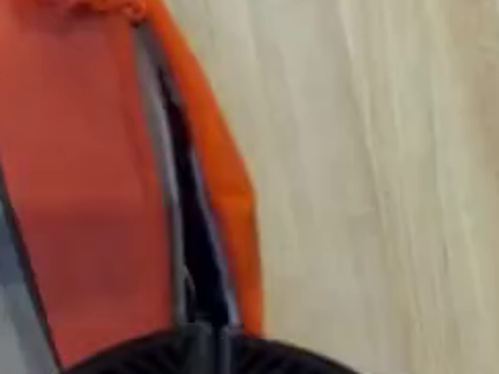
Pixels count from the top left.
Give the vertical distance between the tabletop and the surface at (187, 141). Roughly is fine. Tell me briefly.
Relative to the tabletop, the height of the surface at (187, 141) is 10 cm.
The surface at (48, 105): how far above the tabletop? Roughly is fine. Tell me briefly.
The surface at (48, 105) is 7 cm above the tabletop.
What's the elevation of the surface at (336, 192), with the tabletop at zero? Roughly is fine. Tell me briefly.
Relative to the tabletop, the height of the surface at (336, 192) is 0 cm.
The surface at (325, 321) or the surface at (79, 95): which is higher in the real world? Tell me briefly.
The one that's higher is the surface at (79, 95).
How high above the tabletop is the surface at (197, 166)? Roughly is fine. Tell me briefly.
Measured up from the tabletop, the surface at (197, 166) is at 10 cm.
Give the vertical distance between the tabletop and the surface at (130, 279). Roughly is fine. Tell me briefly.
Relative to the tabletop, the height of the surface at (130, 279) is 7 cm.
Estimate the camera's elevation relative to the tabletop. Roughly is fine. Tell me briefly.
The lens's height over the tabletop is 32 cm.
